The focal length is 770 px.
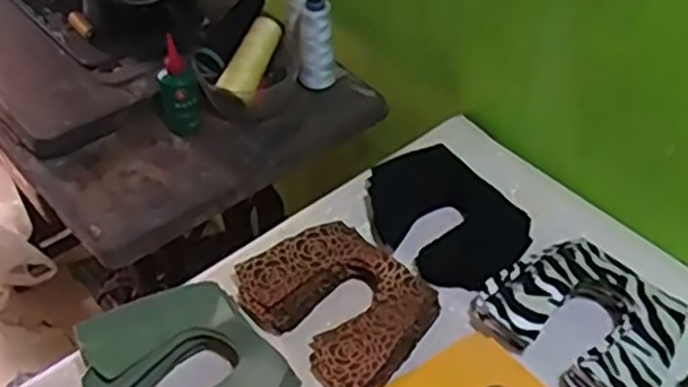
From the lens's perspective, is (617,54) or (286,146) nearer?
(617,54)

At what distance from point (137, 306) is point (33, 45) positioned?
1.625ft

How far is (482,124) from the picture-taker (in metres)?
0.914

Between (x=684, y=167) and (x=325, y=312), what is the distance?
363 millimetres

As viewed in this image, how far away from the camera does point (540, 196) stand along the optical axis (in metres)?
0.841

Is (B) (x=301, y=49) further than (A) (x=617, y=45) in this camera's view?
Yes

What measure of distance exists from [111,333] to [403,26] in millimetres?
517

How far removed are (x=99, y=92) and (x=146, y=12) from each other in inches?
4.56

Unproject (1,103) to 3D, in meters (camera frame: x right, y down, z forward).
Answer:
(-0.412, -0.108, 0.945)

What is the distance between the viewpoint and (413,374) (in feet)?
2.152

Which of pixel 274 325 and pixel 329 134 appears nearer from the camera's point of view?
pixel 274 325

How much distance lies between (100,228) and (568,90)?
0.503 meters

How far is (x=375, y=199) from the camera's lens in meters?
0.800

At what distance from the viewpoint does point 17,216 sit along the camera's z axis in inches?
65.94

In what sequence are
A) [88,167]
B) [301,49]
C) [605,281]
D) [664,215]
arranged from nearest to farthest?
[605,281]
[664,215]
[88,167]
[301,49]

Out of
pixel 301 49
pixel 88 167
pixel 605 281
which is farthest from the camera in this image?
pixel 301 49

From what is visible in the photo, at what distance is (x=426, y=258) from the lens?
75.2cm

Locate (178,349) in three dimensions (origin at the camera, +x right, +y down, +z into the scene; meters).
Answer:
(-0.141, 0.133, 0.652)

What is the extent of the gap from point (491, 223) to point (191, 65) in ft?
1.257

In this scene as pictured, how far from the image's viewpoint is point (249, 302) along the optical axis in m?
0.706

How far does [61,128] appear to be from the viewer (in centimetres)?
89.3

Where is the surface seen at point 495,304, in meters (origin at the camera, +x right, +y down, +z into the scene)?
(0.133, 0.098, 0.670)

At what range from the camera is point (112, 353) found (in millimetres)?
646
